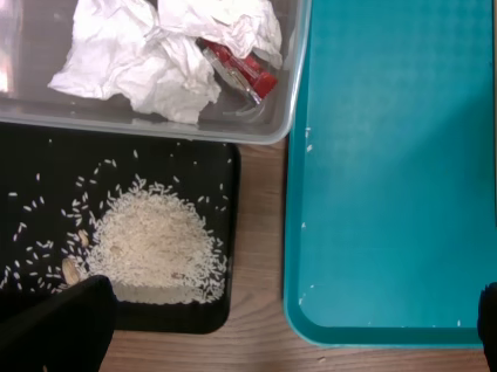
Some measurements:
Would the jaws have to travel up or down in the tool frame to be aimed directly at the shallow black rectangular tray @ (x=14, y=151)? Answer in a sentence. Move the gripper down.
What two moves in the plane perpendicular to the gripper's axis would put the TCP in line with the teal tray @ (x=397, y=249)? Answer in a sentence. Shift 10.2 cm right and 18.2 cm down.
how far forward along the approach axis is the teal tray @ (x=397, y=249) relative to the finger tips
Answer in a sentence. The teal tray @ (x=397, y=249) is 24.3 cm ahead.
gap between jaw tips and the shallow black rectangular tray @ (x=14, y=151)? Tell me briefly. Around 37.6 cm, I'd say.
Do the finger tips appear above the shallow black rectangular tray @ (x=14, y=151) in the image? No.
